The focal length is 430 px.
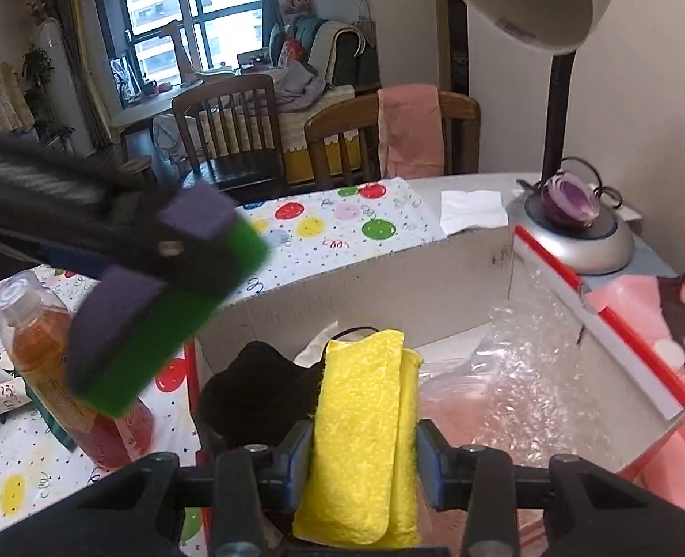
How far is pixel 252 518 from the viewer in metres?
0.063

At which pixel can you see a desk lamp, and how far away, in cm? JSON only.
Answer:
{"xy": [577, 237], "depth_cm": 45.0}

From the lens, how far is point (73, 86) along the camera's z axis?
12.332 ft

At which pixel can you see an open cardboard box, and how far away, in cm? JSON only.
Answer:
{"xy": [375, 276], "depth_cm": 33.3}

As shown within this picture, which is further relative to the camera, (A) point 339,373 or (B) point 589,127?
(B) point 589,127

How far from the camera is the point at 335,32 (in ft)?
5.905

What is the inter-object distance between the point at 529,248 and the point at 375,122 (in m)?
0.824

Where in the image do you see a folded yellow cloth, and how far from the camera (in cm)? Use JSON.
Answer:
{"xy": [360, 444], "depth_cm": 12.3}

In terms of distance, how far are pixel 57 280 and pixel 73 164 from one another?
0.663m

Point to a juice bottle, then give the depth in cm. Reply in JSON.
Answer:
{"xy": [53, 362], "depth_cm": 24.9}

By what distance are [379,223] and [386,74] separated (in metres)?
1.651

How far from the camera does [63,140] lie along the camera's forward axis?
371.7cm

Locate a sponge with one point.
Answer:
(145, 334)

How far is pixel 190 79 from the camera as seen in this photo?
12.880ft

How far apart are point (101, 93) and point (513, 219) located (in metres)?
5.079

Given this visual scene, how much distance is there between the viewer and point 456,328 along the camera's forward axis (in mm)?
390

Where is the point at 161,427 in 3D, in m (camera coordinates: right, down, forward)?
(-0.170, 0.132, 0.356)

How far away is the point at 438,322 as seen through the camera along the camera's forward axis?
380 mm

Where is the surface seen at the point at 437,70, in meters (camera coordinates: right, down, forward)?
(0.457, -1.059, 1.950)

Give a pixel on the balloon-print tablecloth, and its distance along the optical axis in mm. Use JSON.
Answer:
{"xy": [30, 467], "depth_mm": 328}

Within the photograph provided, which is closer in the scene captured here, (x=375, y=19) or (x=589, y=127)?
(x=589, y=127)

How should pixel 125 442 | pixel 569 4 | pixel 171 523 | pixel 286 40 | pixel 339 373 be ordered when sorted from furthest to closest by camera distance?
pixel 286 40 > pixel 125 442 > pixel 569 4 > pixel 339 373 > pixel 171 523

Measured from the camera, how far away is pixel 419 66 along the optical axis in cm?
193.0
